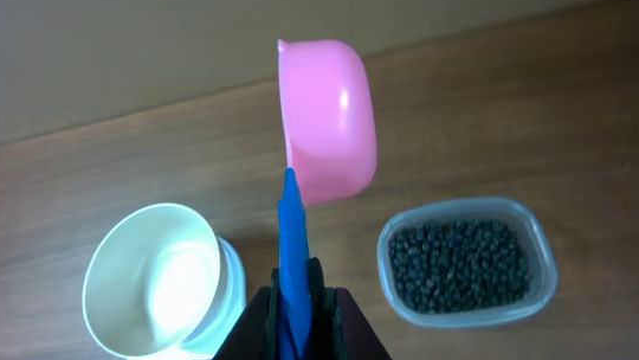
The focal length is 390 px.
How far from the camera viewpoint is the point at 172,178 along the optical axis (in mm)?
591

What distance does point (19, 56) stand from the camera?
0.533 m

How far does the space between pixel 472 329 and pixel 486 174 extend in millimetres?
186

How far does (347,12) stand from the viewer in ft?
1.731

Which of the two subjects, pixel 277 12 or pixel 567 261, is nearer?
pixel 567 261

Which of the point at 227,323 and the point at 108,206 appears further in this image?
the point at 108,206

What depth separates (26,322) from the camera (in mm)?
539

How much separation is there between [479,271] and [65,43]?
2.007 ft

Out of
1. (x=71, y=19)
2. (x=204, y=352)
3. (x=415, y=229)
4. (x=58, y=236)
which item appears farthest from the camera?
(x=58, y=236)

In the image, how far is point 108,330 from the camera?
1.366 ft

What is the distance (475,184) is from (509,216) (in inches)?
3.42

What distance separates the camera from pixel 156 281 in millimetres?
482

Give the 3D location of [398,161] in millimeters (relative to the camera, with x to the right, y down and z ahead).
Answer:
(106, -25, 523)

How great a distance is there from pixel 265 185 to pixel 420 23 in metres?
0.329

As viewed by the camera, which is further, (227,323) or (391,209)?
(391,209)

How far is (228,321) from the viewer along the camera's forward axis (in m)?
0.455

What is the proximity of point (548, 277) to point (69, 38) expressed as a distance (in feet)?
2.136

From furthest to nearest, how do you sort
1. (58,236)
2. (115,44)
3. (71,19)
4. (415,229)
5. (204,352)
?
(58,236)
(115,44)
(71,19)
(204,352)
(415,229)

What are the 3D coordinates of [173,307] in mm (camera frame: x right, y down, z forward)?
(-179, 155, 465)

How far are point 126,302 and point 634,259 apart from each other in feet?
1.876

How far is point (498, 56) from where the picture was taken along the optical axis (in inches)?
21.96

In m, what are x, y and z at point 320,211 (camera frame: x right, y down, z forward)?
(0.000, 0.041, 0.516)

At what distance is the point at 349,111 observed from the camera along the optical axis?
0.448 feet
